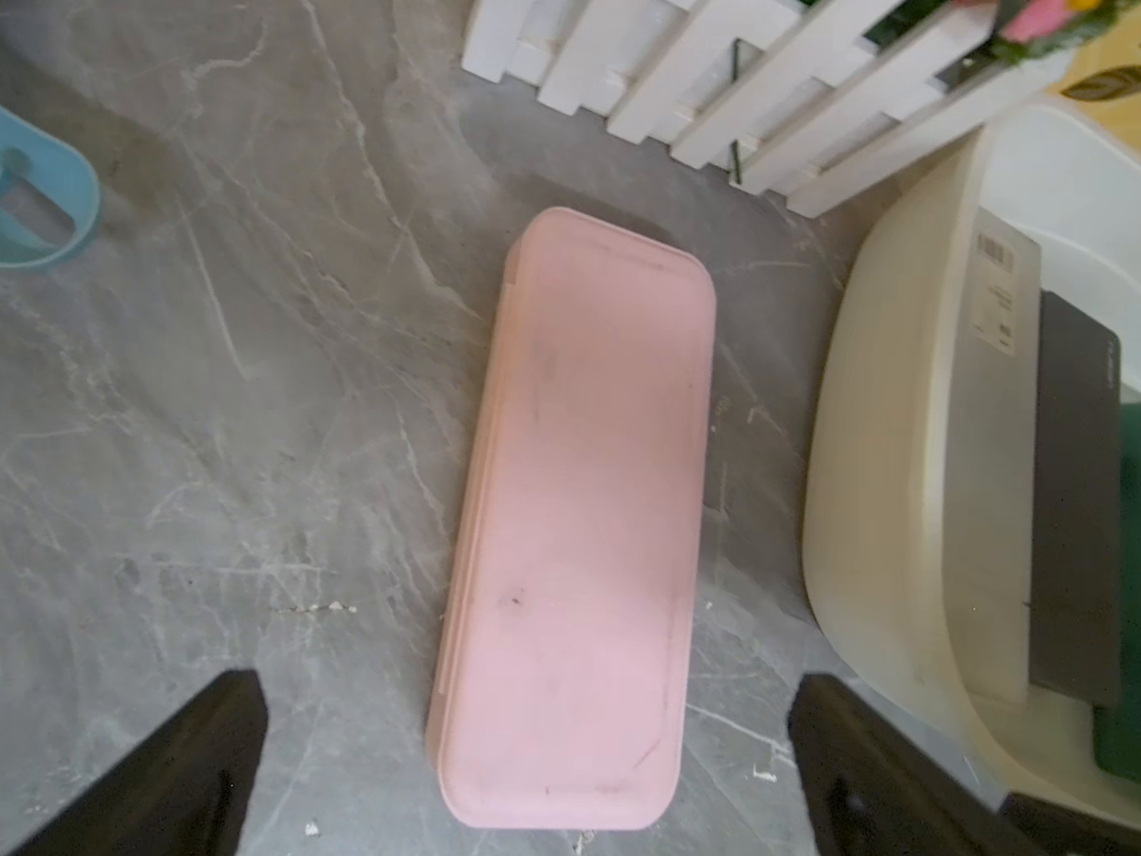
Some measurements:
From the lens, the flower fence at pixel (707, 57) is about 22 cm away.
The pink case at pixel (579, 526) is roughly 9 cm across.
The distance from the black case at pixel (1072, 492) to the box at pixel (873, 440) is 16 cm.
